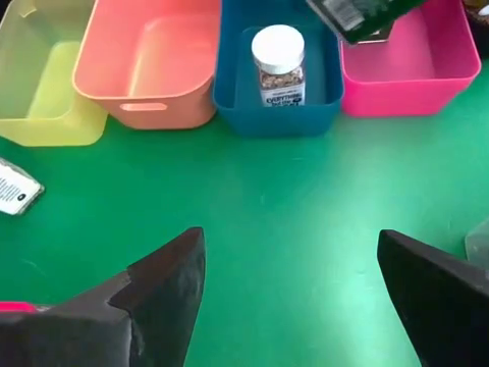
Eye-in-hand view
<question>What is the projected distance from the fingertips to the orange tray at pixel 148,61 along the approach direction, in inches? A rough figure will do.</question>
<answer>Approx. 14 in.</answer>
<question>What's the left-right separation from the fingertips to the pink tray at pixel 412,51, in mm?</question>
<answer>Right: 172 mm.</answer>
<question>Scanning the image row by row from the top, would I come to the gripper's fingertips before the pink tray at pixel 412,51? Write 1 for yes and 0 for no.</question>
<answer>0.</answer>
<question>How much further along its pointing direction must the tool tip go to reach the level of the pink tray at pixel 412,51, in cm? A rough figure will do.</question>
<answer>Approx. 34 cm.</answer>
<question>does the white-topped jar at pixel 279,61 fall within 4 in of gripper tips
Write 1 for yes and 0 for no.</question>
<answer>0</answer>
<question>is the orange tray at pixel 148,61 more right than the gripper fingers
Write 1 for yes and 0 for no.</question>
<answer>0</answer>
